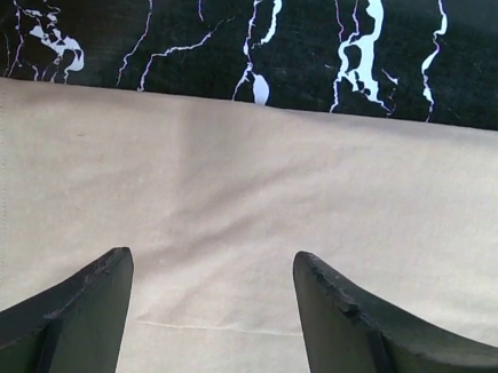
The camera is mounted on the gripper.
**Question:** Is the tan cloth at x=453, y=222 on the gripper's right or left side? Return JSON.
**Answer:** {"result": "right"}

